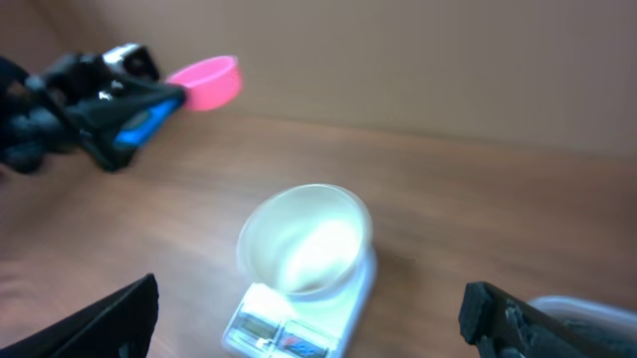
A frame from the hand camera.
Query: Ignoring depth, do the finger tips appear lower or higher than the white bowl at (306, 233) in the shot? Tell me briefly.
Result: The finger tips are lower in the shot.
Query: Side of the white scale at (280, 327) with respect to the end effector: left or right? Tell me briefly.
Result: Left.
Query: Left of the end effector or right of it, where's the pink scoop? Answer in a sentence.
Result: That's left.
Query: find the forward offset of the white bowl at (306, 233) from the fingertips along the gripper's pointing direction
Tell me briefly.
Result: Roughly 348 millimeters.
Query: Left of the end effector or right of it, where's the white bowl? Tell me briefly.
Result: Confirmed: left.
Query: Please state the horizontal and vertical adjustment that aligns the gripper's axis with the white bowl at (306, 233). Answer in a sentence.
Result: It's 17 millimeters left and 214 millimeters down.
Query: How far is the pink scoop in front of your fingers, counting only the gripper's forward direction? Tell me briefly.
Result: Something like 241 millimeters.
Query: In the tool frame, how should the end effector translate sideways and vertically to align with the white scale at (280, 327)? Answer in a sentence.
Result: You'd move 49 millimeters left and 290 millimeters down.
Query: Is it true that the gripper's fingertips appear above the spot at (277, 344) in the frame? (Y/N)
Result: Y.
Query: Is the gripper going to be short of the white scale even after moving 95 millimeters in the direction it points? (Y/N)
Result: Y
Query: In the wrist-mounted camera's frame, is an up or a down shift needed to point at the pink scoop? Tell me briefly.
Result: Up, toward the pink scoop.
